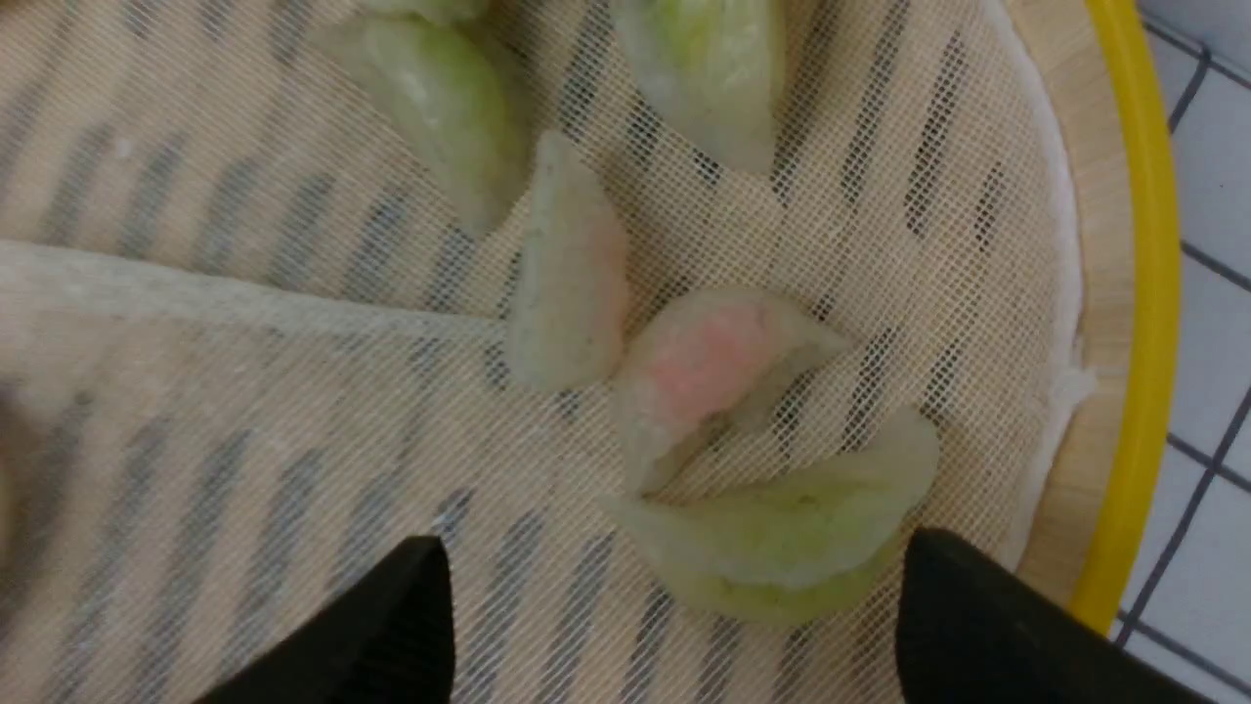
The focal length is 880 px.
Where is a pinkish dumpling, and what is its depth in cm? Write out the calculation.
Position in the image: (727, 345)
Edge pixels: (651, 321), (744, 424)
Apparent span = √((744 - 651)² + (424 - 321)²) = 139 px
True span ≈ 2.5 cm
Distance from the camera = focal length × true span / apparent span = 880 × 2.5 / 139 = 15.8 cm
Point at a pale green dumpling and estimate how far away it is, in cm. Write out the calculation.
Position in the image: (432, 74)
Edge pixels: (402, 136), (506, 55)
Apparent span = √((506 - 402)² + (136 - 55)²) = 132 px
True span ≈ 2.4 cm
Distance from the camera = focal length × true span / apparent span = 880 × 2.4 / 132 = 16.0 cm
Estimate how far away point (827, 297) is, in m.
0.161
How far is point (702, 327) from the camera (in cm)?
15.2
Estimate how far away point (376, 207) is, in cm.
16.2
